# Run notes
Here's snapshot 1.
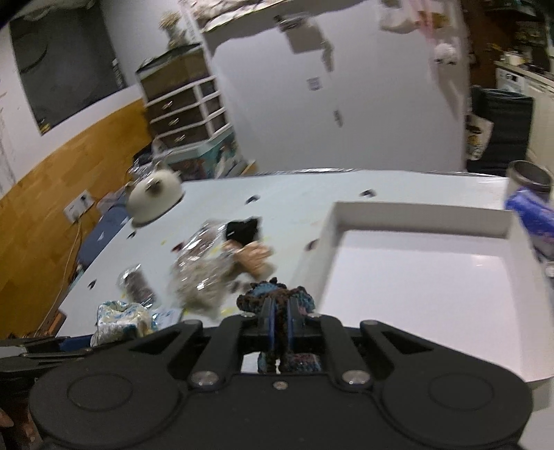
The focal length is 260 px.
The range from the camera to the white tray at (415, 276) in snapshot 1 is 33.0 centimeters.
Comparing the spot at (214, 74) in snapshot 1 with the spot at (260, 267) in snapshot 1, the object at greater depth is the spot at (214, 74) in snapshot 1.
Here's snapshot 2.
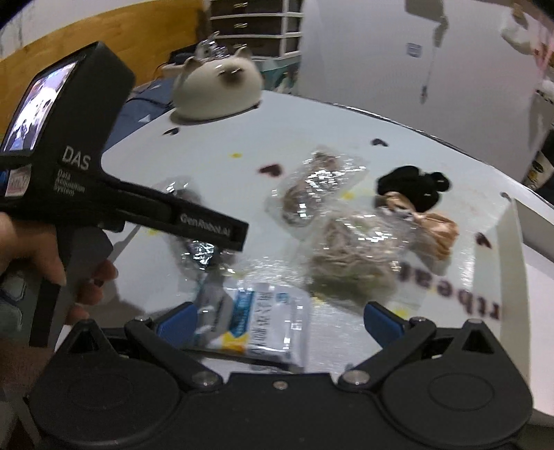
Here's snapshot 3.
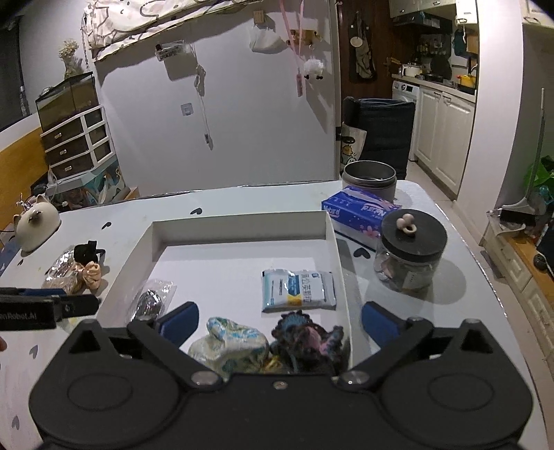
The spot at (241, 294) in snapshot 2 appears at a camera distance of 20.9 centimeters.
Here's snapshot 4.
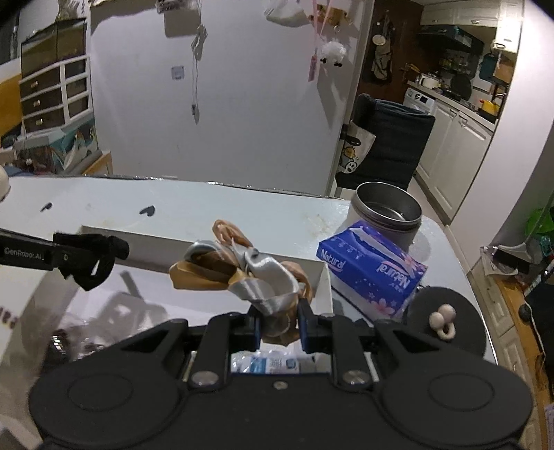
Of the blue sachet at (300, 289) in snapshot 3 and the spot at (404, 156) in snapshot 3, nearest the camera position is the blue sachet at (300, 289) in snapshot 3.
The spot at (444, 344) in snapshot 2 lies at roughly 7.3 centimeters from the camera.
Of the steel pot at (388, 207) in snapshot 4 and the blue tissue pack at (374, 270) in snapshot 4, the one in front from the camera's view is the blue tissue pack.
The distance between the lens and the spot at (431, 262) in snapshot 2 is 24.1 centimeters.
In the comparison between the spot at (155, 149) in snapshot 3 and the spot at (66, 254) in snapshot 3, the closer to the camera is the spot at (66, 254) in snapshot 3.
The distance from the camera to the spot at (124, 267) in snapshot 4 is 29.4 centimeters.
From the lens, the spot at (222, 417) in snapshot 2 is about 4.2 centimeters away.
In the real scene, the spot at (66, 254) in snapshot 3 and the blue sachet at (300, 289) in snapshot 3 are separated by 55.9 centimeters, point to point.
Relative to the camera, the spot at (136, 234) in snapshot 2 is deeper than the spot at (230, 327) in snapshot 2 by 6.7 centimeters.
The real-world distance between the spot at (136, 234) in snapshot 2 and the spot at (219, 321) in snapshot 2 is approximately 14.8 centimeters.
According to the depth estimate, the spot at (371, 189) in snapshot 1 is 51.5 centimeters from the camera.
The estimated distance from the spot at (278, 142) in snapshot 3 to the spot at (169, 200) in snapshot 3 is 70.5 centimeters.
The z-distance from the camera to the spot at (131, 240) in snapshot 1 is 62.1 centimeters.
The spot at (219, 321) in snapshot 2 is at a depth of 19.0 centimeters.
